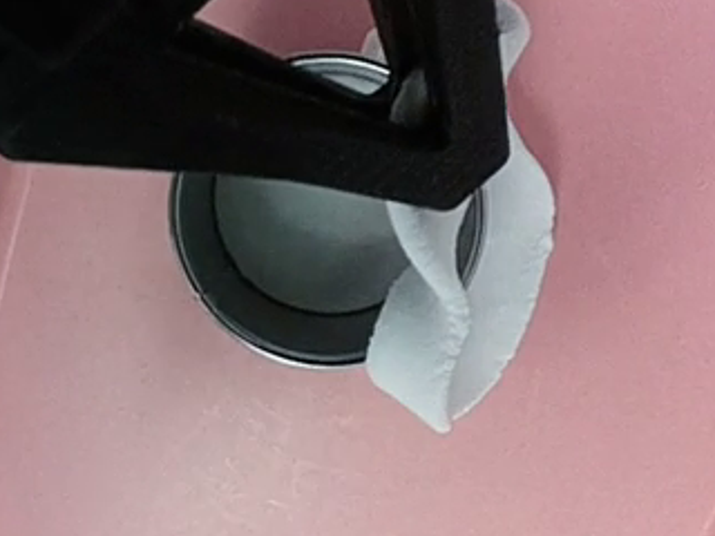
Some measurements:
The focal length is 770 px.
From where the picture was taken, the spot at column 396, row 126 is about 11.2 cm away.
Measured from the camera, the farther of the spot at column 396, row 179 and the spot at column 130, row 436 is the spot at column 130, row 436.
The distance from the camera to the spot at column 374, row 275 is 18.2 cm.
